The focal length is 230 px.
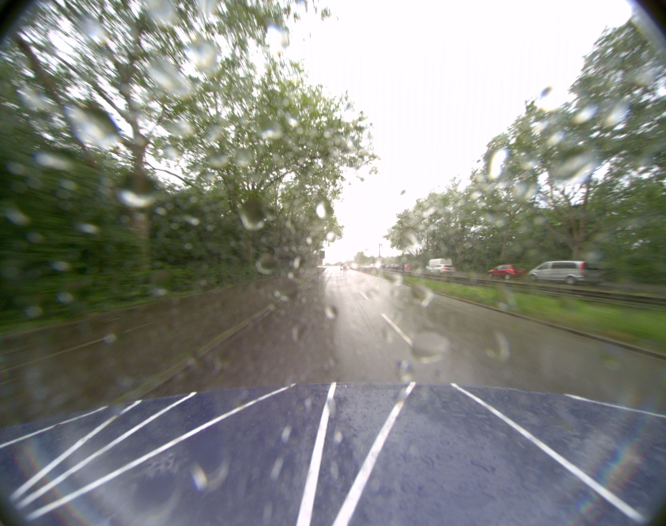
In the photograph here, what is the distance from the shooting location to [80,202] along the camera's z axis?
627 cm

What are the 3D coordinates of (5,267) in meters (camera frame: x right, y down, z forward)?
(-7.36, 0.04, 5.24)

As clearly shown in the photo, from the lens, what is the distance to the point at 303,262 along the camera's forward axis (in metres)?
47.2

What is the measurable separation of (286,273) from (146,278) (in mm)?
23845

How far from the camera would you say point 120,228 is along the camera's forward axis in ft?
29.1

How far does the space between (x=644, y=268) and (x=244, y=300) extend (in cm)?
2884

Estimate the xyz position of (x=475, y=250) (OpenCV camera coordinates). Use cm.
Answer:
(2400, -253, 3969)

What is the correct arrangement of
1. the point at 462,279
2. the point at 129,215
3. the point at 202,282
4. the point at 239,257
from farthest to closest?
the point at 462,279 → the point at 239,257 → the point at 202,282 → the point at 129,215

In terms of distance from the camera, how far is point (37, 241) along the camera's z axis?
5048 millimetres

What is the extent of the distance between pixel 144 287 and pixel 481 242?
51868 millimetres

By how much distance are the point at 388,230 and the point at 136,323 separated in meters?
70.0

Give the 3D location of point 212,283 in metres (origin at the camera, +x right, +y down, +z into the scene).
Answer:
(-6.31, 0.92, 12.08)

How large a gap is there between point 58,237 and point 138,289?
8.58 ft

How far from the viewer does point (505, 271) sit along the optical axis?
24561 mm

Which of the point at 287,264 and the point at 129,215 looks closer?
the point at 129,215

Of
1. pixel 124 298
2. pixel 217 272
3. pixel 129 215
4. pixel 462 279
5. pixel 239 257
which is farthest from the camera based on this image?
pixel 462 279

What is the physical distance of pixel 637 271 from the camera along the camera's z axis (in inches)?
724

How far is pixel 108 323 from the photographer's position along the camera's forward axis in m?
6.08

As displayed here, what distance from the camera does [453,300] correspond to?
9796 mm

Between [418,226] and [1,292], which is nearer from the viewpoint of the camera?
[1,292]

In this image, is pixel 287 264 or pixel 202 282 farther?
pixel 287 264

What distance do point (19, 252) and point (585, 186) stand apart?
140ft

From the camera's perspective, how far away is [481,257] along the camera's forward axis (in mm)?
35991
